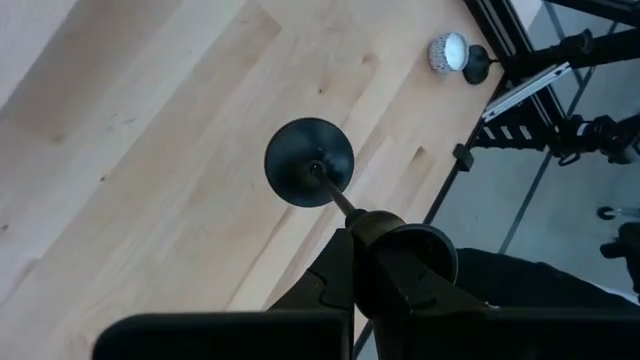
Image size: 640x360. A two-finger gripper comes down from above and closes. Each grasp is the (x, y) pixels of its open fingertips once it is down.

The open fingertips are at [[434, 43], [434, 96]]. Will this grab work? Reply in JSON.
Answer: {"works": false, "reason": "finger_hits_object"}

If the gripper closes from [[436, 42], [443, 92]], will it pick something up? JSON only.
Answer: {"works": false, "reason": "finger_hits_object"}

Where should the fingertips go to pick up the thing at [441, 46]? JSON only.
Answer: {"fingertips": [[440, 28], [447, 78]]}

